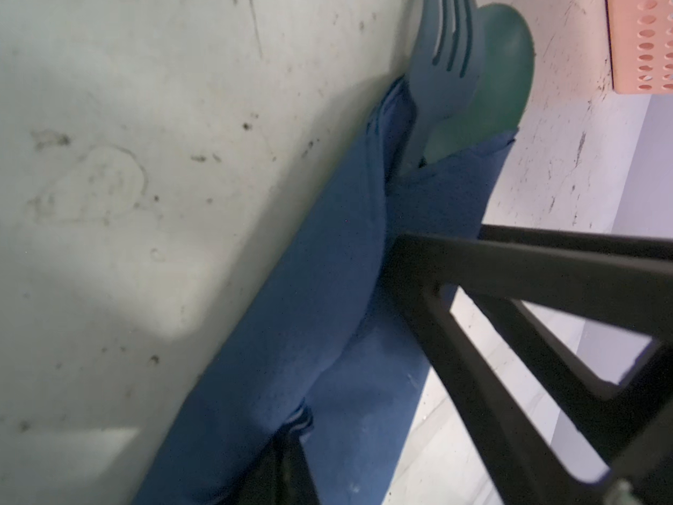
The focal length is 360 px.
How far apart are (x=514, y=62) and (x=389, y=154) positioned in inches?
2.17

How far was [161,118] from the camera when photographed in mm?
64

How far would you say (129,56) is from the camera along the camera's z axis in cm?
5.8

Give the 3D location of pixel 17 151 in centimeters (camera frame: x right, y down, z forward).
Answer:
(-4.8, -1.4, 4.8)

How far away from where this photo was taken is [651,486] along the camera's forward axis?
0.069 m

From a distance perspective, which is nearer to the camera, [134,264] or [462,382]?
[134,264]

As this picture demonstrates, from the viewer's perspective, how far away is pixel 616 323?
0.071 metres

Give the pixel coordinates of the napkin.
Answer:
[305,298]

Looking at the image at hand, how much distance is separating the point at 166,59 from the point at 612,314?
90mm

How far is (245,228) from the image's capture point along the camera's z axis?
0.084 metres

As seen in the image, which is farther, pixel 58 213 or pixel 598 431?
pixel 598 431

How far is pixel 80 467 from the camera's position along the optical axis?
64 millimetres

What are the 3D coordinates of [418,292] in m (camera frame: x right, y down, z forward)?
(0.021, 0.010, 0.101)

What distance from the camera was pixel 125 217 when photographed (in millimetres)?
62

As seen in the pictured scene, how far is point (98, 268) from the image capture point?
6.0 centimetres

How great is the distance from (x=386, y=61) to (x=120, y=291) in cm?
9.5

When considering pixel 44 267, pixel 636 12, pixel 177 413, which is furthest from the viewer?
pixel 636 12

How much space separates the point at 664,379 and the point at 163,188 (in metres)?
0.135
